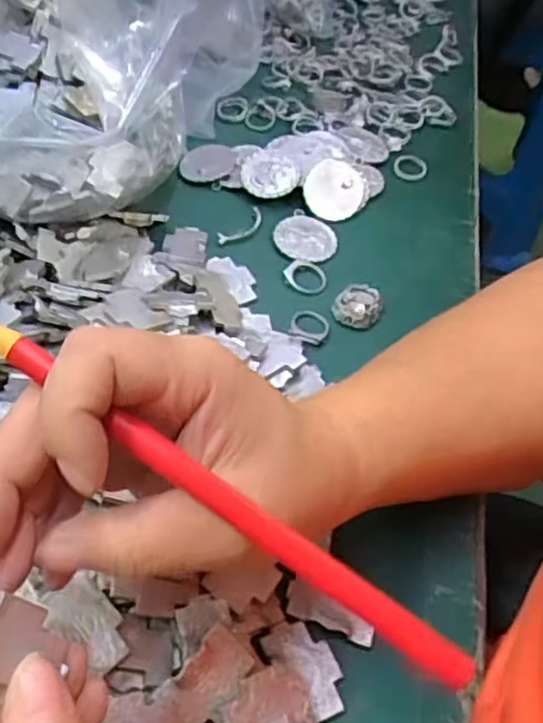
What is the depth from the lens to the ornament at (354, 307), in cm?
37.6
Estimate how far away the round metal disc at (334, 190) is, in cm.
42.0
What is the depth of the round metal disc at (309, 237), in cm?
41.3
